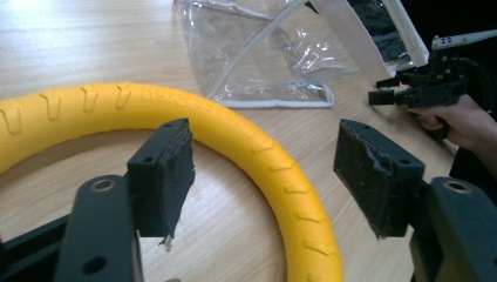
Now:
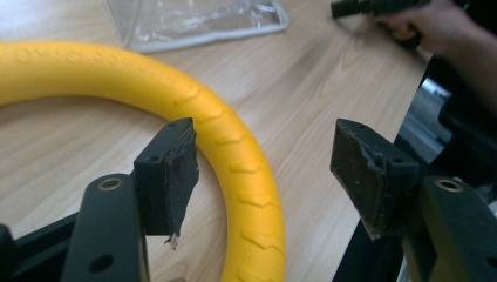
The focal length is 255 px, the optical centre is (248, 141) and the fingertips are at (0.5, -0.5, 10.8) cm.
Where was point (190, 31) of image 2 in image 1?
[256, 95]
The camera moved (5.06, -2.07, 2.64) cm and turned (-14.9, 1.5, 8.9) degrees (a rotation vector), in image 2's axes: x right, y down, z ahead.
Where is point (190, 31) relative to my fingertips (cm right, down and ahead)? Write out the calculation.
Match in image 1: (256, 95)
Lens distortion: small
Corrected for the turn = (256, 95) rotated by (14.9, -1.5, -8.9) degrees = (236, 21)
Disparity in x = 236 - 190 = 46 px
Pixels from centre = 236 - 248 = -12 px
Depth = (focal length · move right - pixels from centre · move ahead) / disparity = (255 · 5.06 - (-12) · 2.64) / 46 = (1290.3 - (-31.68)) / 46 = 1321.98 / 46 = 28.7 cm
Right of the camera = (x - centre x) · depth / focal length = (190 - 248) · 28.7 / 255 = -6.5 cm
Down from the camera = (y - centre y) · depth / focal length = (31 - 141) · 28.7 / 255 = -12.4 cm
Offset = (right, down, depth) - fingertips = (-6.5, -12.4, 28.7) - (0.5, -0.5, 10.8) = (-7.0, -11.9, 17.9) cm
Is that point where the fingertips would close? no
